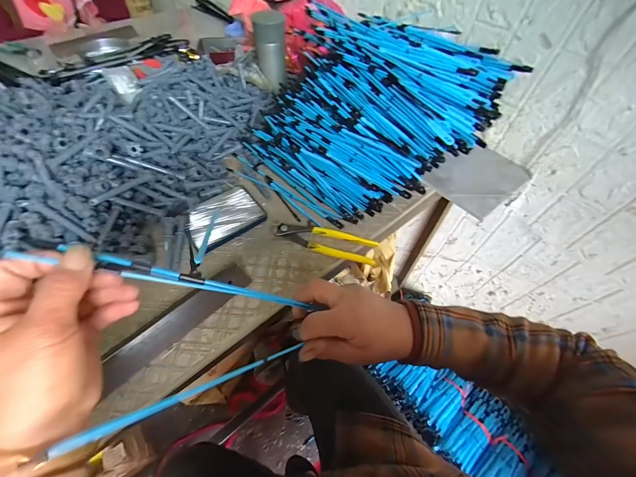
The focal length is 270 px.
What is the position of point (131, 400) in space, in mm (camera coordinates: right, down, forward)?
(-216, 187, 316)

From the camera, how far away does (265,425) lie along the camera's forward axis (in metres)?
0.91

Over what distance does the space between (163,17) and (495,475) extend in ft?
6.16

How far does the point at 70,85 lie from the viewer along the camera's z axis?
62.0 centimetres

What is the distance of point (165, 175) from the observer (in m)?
0.48

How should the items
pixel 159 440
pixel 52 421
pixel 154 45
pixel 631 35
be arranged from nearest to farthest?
pixel 52 421 → pixel 631 35 → pixel 154 45 → pixel 159 440

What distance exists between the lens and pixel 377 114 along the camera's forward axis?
46.3 cm

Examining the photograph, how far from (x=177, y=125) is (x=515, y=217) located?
2.471 ft

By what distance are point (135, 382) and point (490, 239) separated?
2.573 feet

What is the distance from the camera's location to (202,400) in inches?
37.47

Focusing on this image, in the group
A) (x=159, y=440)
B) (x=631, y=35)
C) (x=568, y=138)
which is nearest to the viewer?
(x=631, y=35)

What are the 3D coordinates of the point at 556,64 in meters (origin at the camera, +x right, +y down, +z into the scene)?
(0.388, -0.282, 0.445)

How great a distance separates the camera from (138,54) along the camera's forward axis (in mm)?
726

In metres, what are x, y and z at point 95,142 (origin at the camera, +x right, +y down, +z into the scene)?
(-0.362, -0.156, 0.445)

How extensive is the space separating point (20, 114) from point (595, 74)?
0.93 meters

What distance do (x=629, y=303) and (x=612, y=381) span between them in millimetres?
450

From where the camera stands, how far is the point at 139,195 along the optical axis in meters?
0.46

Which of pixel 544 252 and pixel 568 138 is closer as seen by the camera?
pixel 568 138

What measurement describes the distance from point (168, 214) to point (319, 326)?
1.162 ft

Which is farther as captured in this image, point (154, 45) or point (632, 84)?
point (154, 45)

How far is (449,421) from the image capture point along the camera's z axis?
85.4 centimetres

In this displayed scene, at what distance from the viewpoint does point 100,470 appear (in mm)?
675

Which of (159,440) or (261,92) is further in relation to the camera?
(159,440)
